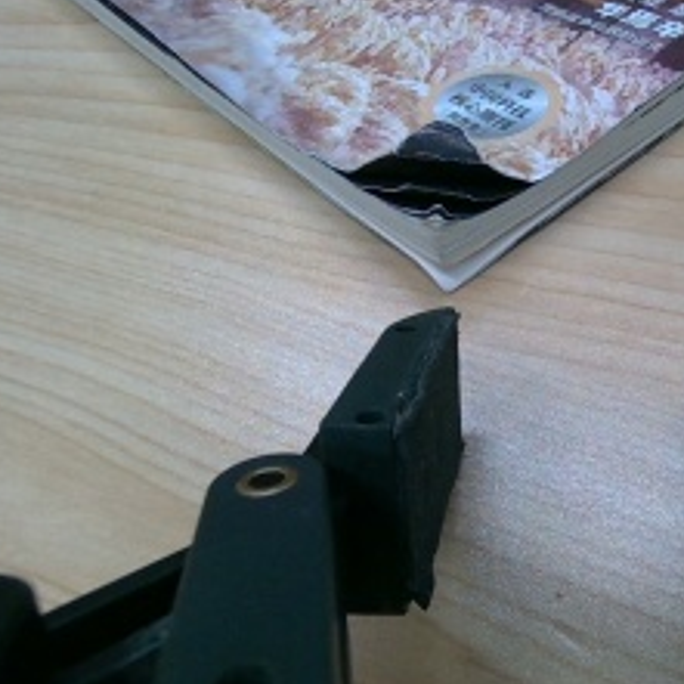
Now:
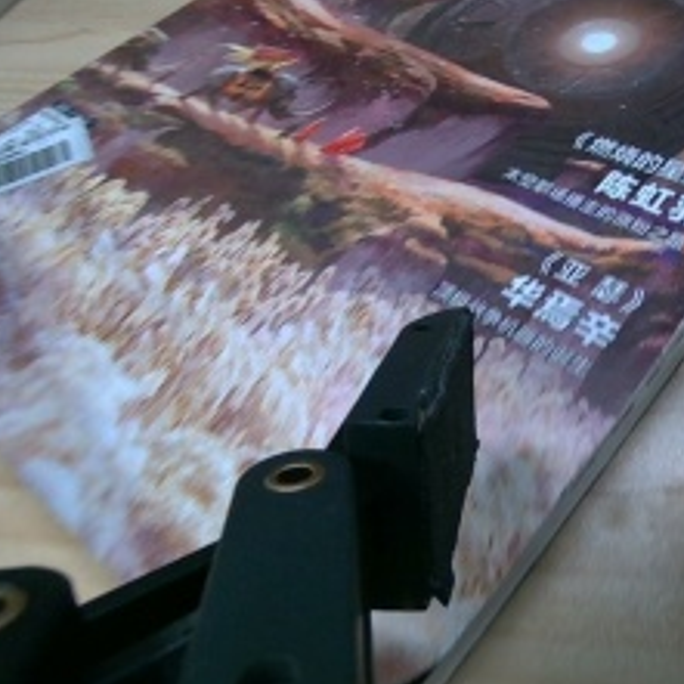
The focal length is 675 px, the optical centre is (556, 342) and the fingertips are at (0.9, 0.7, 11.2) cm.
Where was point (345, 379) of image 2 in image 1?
[462, 45]
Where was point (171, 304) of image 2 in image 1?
out of view
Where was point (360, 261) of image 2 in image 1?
out of view
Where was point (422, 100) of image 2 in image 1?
out of view
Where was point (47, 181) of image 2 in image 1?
out of view
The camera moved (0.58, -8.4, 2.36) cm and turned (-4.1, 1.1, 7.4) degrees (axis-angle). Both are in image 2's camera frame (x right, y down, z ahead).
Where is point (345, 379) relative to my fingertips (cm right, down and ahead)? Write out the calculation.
In image 1: (462, 45)
Lens distortion: small
With the camera's turn undone = (462, 45) rotated by (4.1, -1.1, -7.4) degrees = (403, 1)
Disparity in y = 1 − 379 = -378 px
Pixels from centre = 1 − 342 = -341 px
Depth = (focal length × move down − pixels from centre × move ahead) ÷ disparity = (675 × (-8.4) − (-341) × 2.36) ÷ (-378) = (-5670 − (-804.76)) ÷ (-378) = -4865.24 ÷ (-378) = 12.9 cm
Right of the camera = (x − centre x) × depth ÷ focal length = (345 − 556) × 12.9 ÷ 675 = -4.0 cm
Down from the camera = (y − centre y) × depth ÷ focal length = (379 − 342) × 12.9 ÷ 675 = 0.7 cm
From the fingertips = (right, down, depth) − fingertips = (-4.0, 0.7, 12.9) − (0.9, 0.7, 11.2) = (-4.9, 0.0, 1.7) cm
Between the fingers? no
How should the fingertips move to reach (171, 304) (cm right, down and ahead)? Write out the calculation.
In image 1: out of view, so can't triangulate
Estimated depth ≈ 14.1 cm
Right of the camera = (x − centre x) × depth ÷ focal length = (171 − 556) × 14.1 ÷ 675 = -8.0 cm
Down from the camera = (y − centre y) × depth ÷ focal length = (304 − 342) × 14.1 ÷ 675 = -0.8 cm
From the fingertips = (right, down, depth) − fingertips = (-8.0, -0.8, 14.1) − (0.9, 0.7, 11.2) = (-8.9, -1.5, 2.9) cm
Between the fingers? no
